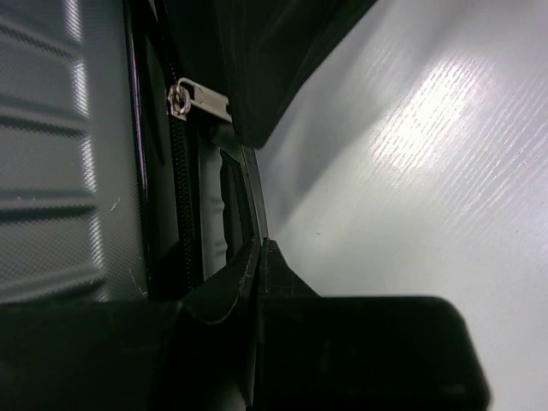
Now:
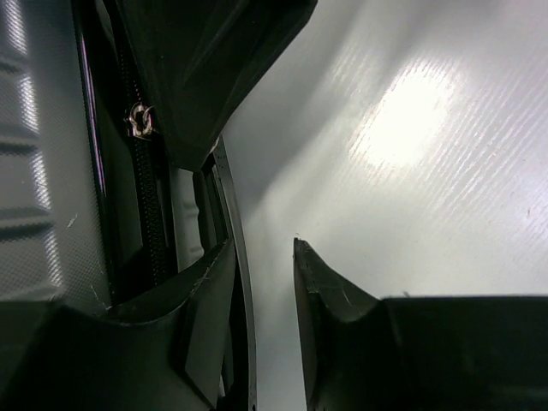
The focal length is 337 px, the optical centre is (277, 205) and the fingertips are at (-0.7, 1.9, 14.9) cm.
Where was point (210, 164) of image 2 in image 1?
[240, 158]
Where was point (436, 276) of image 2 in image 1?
[454, 286]
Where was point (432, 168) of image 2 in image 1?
[459, 174]
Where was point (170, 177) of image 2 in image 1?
[199, 170]
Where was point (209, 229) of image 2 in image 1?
[233, 225]
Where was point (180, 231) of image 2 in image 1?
[206, 224]
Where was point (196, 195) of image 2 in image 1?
[222, 190]
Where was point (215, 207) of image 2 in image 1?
[242, 203]
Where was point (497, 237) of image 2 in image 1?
[523, 247]
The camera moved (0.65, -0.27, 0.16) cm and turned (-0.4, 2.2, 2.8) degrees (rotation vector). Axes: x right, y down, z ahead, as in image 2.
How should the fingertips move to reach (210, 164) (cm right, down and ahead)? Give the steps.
Match in image 1: (240, 158)
Lens distortion: small
With the camera's turn undone = (240, 158) rotated by (0.4, -2.2, -2.8) degrees = (224, 158)
Disparity in x = 224 − 210 = 14 px
Pixels from centre = 224 − 277 = -53 px
Depth = (focal length × move right − pixels from centre × move ahead) / disparity = (337 × 0.65 − (-53) × 0.16) / 14 = (219.05 − (-8.48)) / 14 = 227.53 / 14 = 16.3 cm
Right of the camera = (x − centre x) × depth / focal length = (210 − 277) × 16.3 / 337 = -3.2 cm
Down from the camera = (y − centre y) × depth / focal length = (164 − 205) × 16.3 / 337 = -2.0 cm
From the fingertips = (right, down, depth) − fingertips = (-3.2, -2.0, 16.3) − (-0.7, 1.9, 14.9) = (-2.5, -3.9, 1.4) cm
Would closing now pinch that exact spot? no
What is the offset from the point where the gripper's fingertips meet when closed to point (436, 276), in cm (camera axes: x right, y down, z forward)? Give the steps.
Match in image 1: (454, 286)
Lens distortion: small
With the camera's turn undone = (454, 286) rotated by (0.4, -2.2, -2.8) degrees = (441, 274)
Disparity in x = 441 − 436 = 5 px, too small to triangulate
Depth ≈ 20.9 cm
Right of the camera ≈ 10.0 cm
Down from the camera ≈ 4.5 cm
From the fingertips = (right, down, depth) − fingertips = (10.0, 4.5, 20.9) − (-0.7, 1.9, 14.9) = (10.7, 2.6, 6.0) cm
Would closing now pinch that exact spot? no
